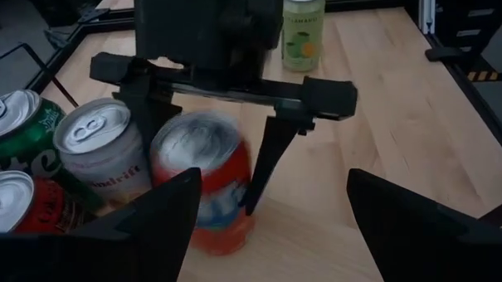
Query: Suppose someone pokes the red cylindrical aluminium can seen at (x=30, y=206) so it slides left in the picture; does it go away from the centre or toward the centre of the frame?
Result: away from the centre
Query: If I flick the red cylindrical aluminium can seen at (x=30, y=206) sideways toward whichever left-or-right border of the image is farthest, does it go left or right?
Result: right
